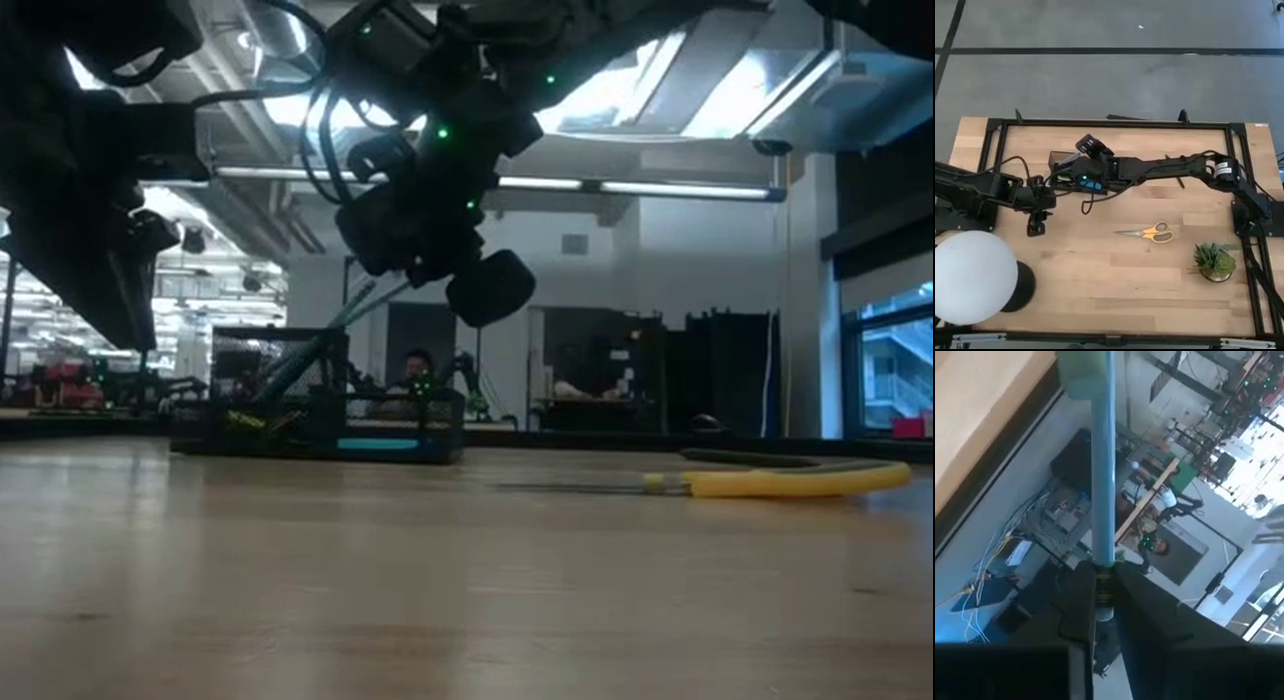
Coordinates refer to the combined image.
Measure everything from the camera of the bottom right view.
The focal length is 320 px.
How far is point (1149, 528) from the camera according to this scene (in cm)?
316.2

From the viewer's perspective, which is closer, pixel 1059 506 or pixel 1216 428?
pixel 1059 506

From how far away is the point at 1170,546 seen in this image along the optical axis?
338.4cm

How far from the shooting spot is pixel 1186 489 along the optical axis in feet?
11.140

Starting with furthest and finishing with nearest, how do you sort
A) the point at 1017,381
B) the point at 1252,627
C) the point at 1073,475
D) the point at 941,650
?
the point at 1252,627 → the point at 1073,475 → the point at 1017,381 → the point at 941,650

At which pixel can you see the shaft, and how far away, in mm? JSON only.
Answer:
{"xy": [1100, 560], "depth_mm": 102}

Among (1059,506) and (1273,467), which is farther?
(1273,467)

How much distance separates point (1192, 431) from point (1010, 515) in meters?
2.060

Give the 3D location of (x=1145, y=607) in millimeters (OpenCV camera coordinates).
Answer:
(8, 19, 73)

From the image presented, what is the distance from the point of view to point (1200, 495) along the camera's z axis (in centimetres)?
340.0

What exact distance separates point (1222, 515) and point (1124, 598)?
3.516 metres

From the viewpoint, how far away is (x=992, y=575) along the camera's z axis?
2.805 m

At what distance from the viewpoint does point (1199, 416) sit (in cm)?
335.5

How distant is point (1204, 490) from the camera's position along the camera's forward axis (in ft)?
11.177

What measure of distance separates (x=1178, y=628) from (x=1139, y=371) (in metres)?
3.513

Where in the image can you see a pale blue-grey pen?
[1102,466]

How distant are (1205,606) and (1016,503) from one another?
2201 millimetres

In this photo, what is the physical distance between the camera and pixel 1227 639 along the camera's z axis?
0.061 m

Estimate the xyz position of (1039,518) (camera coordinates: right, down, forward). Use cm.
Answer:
(-67.2, -7.1, 297.2)
